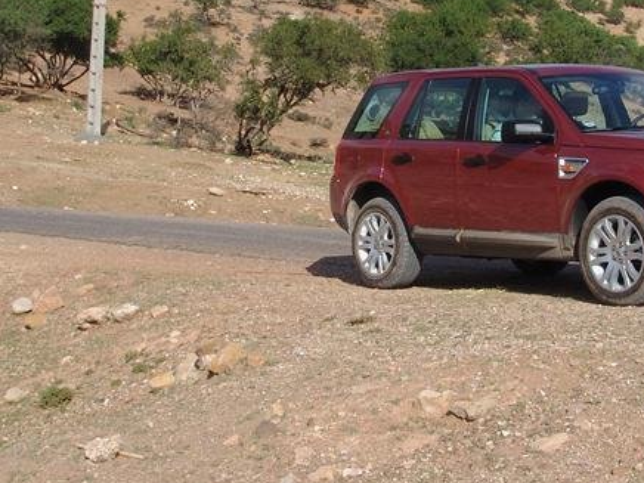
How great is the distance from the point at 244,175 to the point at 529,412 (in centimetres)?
1886

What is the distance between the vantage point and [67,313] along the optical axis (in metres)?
10.5

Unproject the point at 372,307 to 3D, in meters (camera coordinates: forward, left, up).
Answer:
(9.37, -0.37, -0.48)

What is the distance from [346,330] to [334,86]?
25.1 metres

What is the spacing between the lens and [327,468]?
659 cm

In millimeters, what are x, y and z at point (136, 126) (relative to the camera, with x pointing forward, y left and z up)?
(33521, 4800, 2995)

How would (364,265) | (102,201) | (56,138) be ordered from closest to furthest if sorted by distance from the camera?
(364,265), (102,201), (56,138)

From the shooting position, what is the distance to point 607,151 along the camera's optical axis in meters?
8.88

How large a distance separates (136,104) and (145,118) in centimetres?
232

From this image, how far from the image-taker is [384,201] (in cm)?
1076

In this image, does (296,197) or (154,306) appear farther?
(296,197)

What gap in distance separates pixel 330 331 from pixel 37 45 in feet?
90.5

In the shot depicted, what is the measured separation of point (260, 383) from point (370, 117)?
3832 mm

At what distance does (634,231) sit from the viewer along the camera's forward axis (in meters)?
8.70

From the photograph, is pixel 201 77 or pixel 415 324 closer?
pixel 415 324

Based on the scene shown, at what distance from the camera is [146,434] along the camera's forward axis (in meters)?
7.72

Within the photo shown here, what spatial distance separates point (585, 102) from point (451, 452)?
3.89 meters

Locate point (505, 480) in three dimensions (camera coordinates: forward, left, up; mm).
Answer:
(6078, -868, -1127)

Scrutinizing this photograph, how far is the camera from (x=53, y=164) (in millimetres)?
24022

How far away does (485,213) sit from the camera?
32.2ft

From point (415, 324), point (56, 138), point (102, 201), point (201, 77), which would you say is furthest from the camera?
point (201, 77)

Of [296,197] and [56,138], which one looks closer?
[296,197]

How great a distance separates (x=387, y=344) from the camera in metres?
8.15
